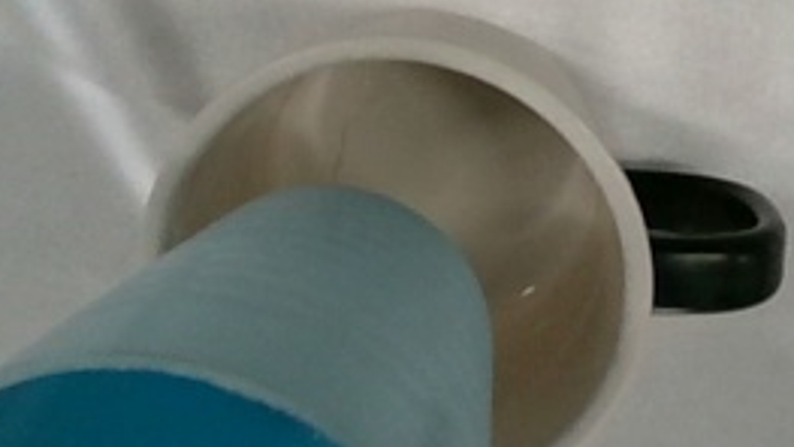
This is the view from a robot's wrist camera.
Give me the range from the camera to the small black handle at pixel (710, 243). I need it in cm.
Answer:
25.7 centimetres
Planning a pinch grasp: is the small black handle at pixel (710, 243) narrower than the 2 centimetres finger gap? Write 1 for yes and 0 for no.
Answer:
0
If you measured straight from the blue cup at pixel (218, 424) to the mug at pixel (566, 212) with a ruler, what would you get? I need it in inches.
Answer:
4.3 inches
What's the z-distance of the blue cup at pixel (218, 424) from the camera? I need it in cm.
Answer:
20.5 centimetres
